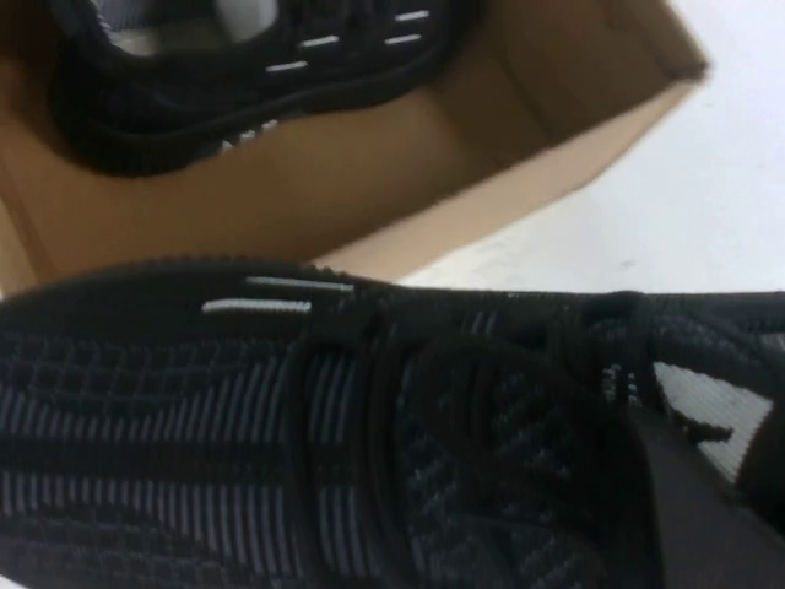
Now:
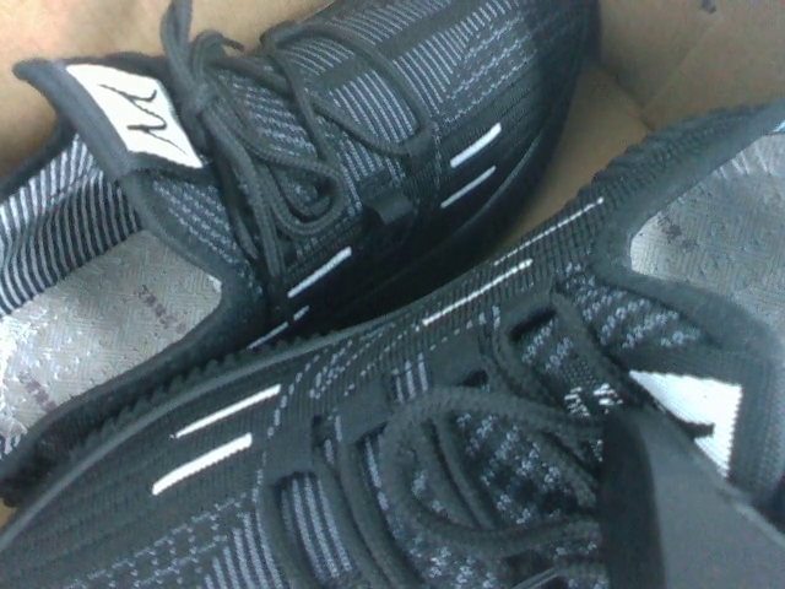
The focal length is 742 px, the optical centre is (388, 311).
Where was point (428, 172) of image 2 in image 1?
[386, 16]
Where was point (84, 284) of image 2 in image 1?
[153, 33]
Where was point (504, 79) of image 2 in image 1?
out of view
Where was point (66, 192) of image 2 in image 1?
out of view
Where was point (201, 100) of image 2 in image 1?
out of view
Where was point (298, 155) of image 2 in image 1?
out of view
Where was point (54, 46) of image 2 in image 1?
out of view
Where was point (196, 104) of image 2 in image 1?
out of view
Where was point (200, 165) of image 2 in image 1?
out of view
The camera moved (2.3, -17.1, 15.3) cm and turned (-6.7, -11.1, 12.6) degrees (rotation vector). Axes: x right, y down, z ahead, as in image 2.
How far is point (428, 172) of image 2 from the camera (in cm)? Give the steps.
Match in image 1: (386, 16)
Lens distortion: small
With the camera's turn undone = (386, 16) rotated by (6.7, 11.1, -12.6) degrees = (455, -101)
Parallax in y = -101 - 172 = -273 px
Pixels from centre = -101 - 311 = -412 px
Depth = (focal length × move down - pixels from centre × move ahead) / parallax = (742 × (-17.1) - (-412) × 15.3) / (-273) = (-12688.2 - (-6303.6)) / (-273) = -6384.6 / (-273) = 23.4 cm
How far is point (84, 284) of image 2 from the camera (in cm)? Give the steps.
Match in image 1: (153, 33)
Lens distortion: small
With the camera's turn undone = (153, 33) rotated by (6.7, 11.1, -12.6) degrees = (232, -10)
Parallax in y = -10 - 284 = -294 px
Pixels from centre = -10 - 311 = -321 px
Depth = (focal length × move down - pixels from centre × move ahead) / parallax = (742 × (-17.1) - (-321) × 15.3) / (-294) = (-12688.2 - (-4911.3)) / (-294) = -7776.9 / (-294) = 26.5 cm
